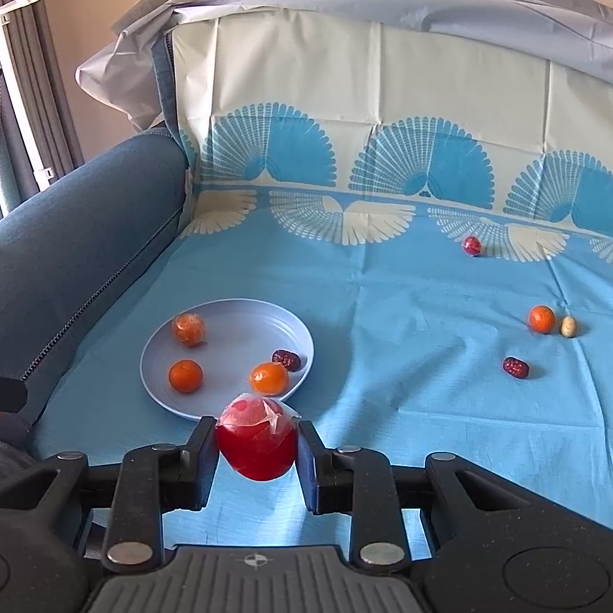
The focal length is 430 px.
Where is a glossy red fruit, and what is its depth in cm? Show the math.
Position in the image: (257, 445)
Edges: (256, 395), (256, 480)
Apparent size = 480 - 395 = 85 px
Physical size ≈ 2.7 cm
Depth = focal length × physical size / apparent size = 430 × 2.7 / 85 = 13.7 cm
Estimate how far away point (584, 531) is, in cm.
5.1
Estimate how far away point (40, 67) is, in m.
0.887
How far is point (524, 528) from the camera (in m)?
0.057
